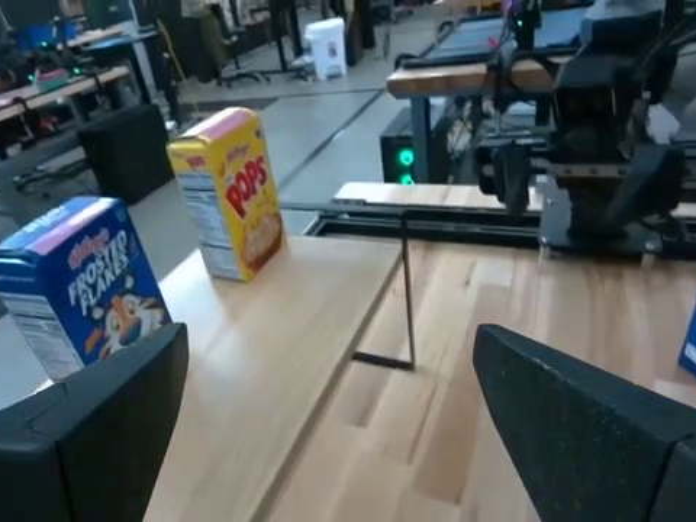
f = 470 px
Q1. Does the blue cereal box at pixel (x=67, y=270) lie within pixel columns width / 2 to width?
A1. No.

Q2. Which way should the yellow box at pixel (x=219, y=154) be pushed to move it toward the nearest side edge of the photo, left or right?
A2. Left.

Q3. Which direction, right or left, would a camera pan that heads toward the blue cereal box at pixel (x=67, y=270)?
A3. Left.

